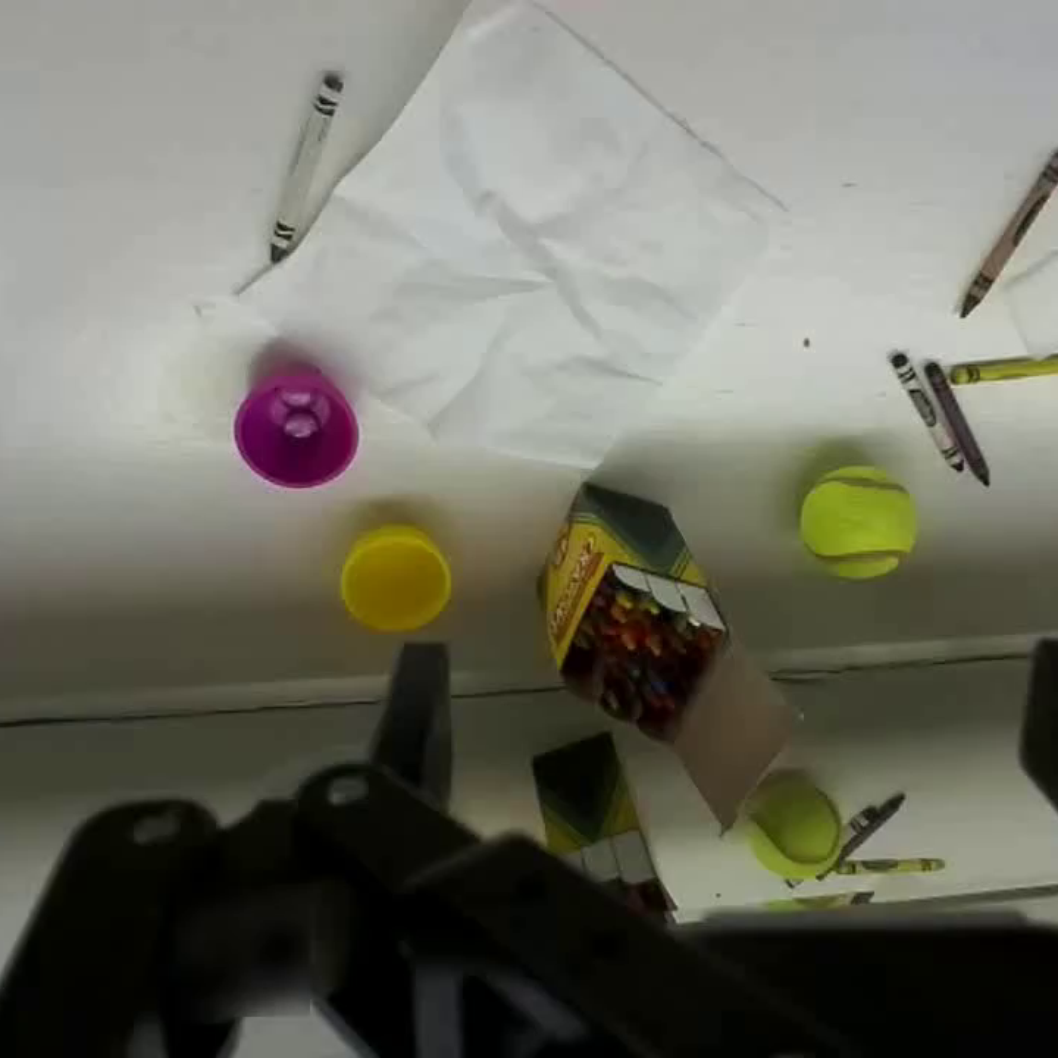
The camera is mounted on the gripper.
The white napkin @ (504, 284) has a width of 19.1cm.
The z-distance from the camera to the white napkin @ (504, 284) is 54.7cm.
